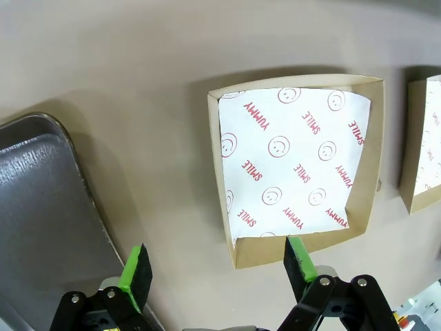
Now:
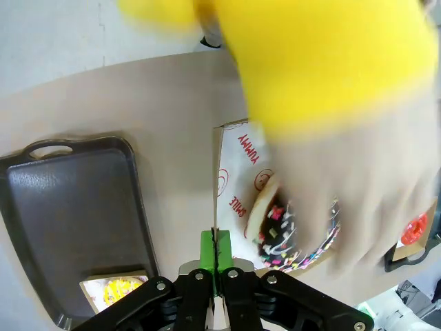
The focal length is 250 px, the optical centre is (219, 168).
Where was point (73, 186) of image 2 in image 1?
[6, 204]
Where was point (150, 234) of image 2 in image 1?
hidden
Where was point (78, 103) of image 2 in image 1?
out of view
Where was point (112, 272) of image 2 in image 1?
hidden
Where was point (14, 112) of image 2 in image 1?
out of view
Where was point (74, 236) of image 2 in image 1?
[30, 271]
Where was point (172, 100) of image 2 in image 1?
[147, 22]
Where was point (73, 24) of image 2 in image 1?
out of view
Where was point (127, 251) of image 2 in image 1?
hidden
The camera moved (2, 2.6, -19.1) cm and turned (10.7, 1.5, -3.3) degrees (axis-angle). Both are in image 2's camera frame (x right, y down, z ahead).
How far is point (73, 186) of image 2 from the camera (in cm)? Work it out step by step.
Same point in image 1: (6, 204)
Lens distortion: too large to triangulate
Depth by eye ≈ 35.4 cm
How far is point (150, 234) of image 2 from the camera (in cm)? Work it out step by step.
Same point in image 1: hidden, so can't triangulate
Depth by eye ≈ 39.1 cm
